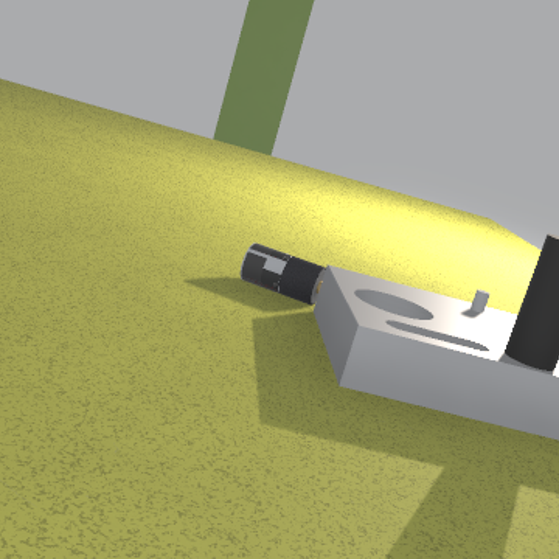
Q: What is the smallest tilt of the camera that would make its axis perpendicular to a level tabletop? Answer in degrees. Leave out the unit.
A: 77
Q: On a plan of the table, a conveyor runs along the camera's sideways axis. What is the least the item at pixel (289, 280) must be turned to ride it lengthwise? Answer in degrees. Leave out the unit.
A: 20
